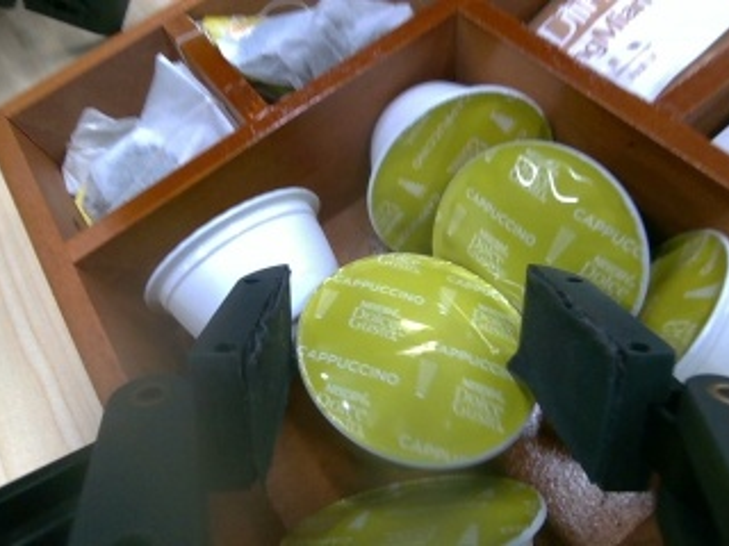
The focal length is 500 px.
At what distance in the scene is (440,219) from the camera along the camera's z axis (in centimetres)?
13.0

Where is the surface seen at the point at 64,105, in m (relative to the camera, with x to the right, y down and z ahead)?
(-0.093, -0.052, 0.152)

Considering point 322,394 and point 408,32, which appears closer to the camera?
point 322,394

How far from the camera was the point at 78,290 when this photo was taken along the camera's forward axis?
0.11 m

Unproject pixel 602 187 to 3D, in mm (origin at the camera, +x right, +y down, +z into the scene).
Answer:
(50, -18, 104)

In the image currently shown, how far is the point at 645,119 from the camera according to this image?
0.11 m

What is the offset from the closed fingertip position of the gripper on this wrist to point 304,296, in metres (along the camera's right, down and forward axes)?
(-0.023, -0.001, 0.004)

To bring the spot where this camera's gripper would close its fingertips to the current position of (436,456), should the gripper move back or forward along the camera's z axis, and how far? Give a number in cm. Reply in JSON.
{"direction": "back", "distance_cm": 1.9}

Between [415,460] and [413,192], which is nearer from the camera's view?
[415,460]

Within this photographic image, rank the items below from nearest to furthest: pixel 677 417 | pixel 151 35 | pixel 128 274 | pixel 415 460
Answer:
pixel 677 417, pixel 415 460, pixel 128 274, pixel 151 35

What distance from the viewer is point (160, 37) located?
15.5 centimetres

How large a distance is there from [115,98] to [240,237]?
8.3 cm

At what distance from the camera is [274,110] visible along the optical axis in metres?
0.13

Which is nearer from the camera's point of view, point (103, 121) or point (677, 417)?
point (677, 417)

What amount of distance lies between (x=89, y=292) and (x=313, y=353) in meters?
0.06

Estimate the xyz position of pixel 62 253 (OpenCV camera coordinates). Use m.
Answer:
(-0.072, -0.005, 0.118)

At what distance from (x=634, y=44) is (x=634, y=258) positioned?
0.241ft

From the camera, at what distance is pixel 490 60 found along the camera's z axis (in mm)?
135

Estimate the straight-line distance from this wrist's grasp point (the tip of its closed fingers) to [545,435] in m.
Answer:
0.05

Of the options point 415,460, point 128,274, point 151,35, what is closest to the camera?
point 415,460

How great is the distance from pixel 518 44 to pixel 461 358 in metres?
0.08

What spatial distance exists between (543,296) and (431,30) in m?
0.09

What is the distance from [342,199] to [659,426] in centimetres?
11.8

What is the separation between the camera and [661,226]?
117 mm

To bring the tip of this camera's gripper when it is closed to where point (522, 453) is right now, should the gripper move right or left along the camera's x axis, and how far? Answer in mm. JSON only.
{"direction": "right", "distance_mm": 31}

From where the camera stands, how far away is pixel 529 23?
5.92 inches

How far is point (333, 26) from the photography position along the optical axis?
5.69 inches
